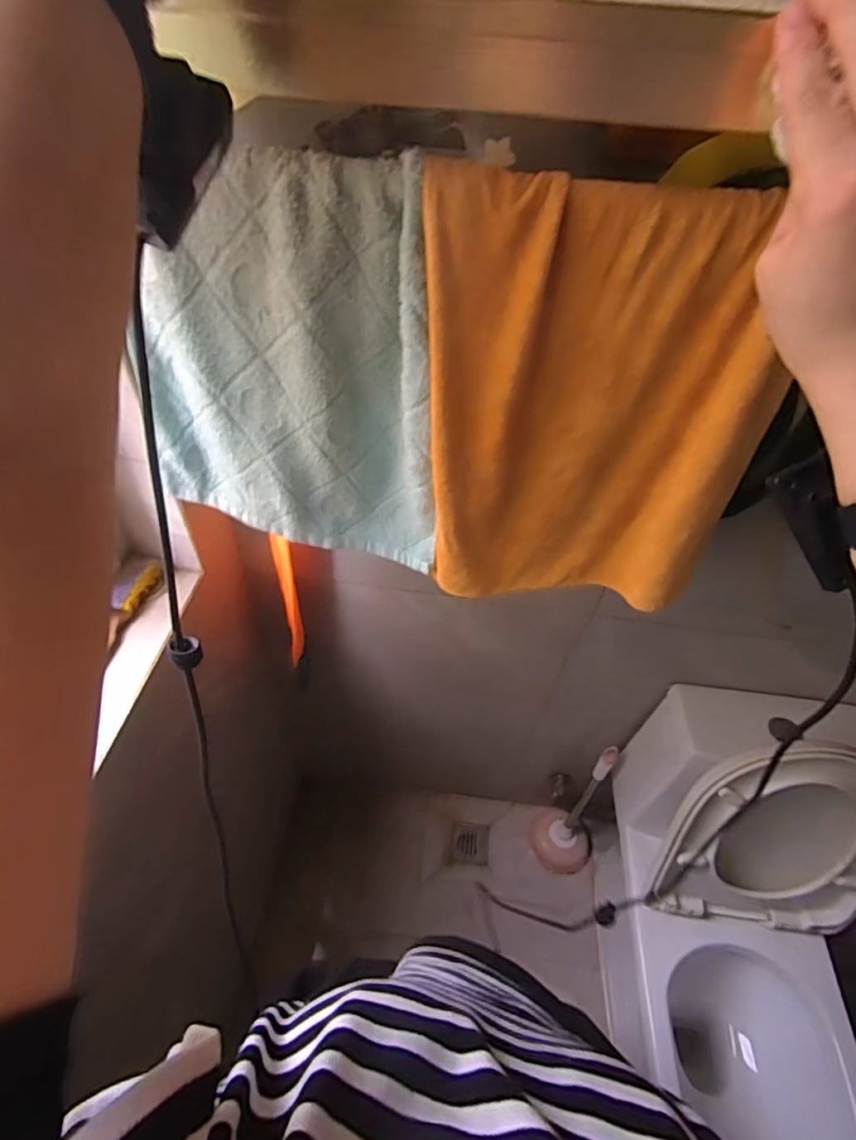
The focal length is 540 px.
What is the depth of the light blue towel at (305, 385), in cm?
47.6
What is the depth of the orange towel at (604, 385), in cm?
45.7
